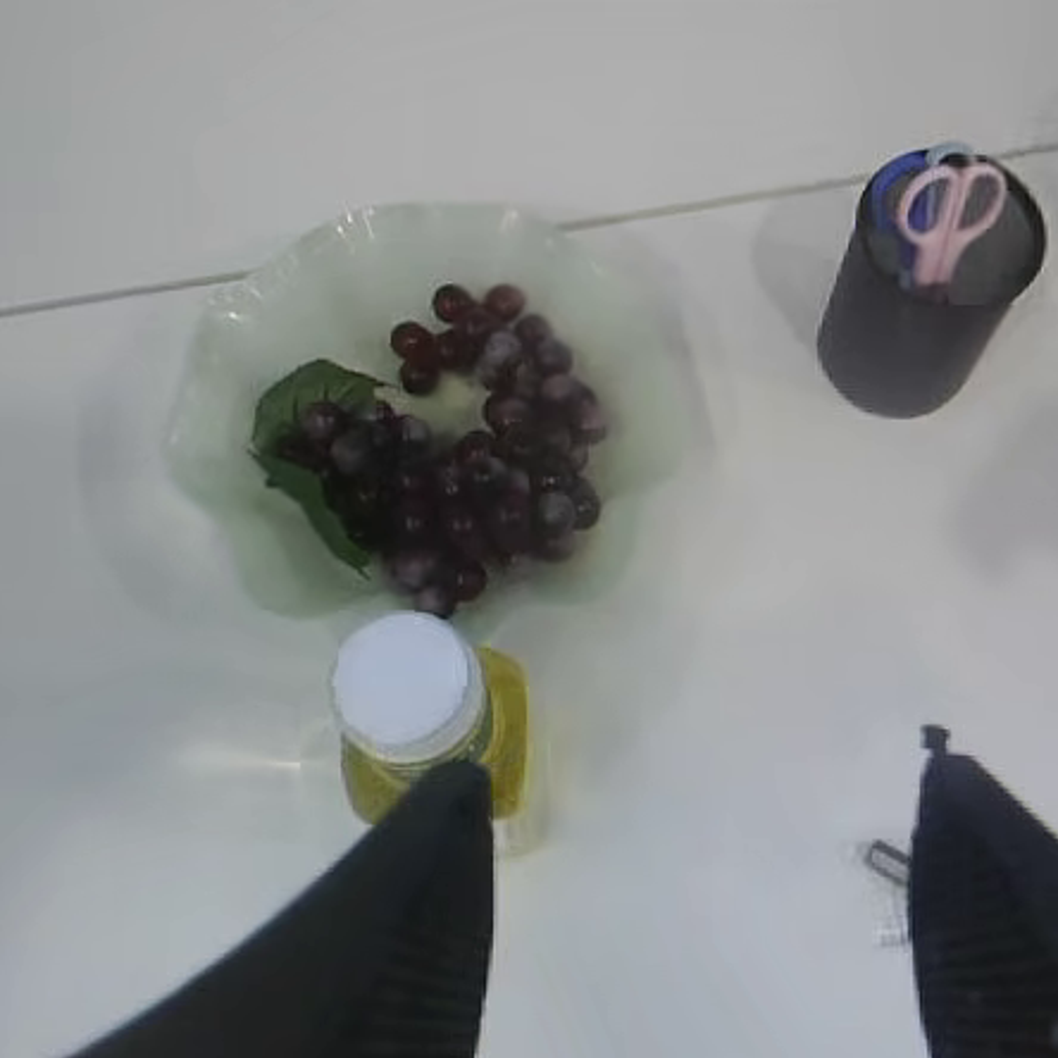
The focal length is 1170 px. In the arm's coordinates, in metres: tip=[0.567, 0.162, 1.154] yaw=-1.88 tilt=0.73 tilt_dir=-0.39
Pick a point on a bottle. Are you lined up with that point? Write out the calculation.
Bottle: pixel (422, 701)
Where the gripper would land if lowered straight down: (621, 940)
Error right in the picture ≈ -0.060 m
Error up in the picture ≈ 0.055 m
Picture right, in the arm's axes = (cos(yaw), sin(yaw)) = (cos(-1.88), sin(-1.88)) = (-0.304, -0.953)
Picture up, in the arm's axes = (-sin(yaw), cos(yaw)) = (0.953, -0.304)
Move = error right · picture right + error up · picture up = -0.060 · (-0.304, -0.953) + 0.055 · (0.953, -0.304) = (0.071, 0.040) m
Target = tip + move = (0.567, 0.162) + (0.071, 0.040) = (0.638, 0.202) m
Length of the move = √(0.071² + 0.040²) = 0.081 m
Lined up (within 0.02 m)? 0.081 ≥ 0.02, so no
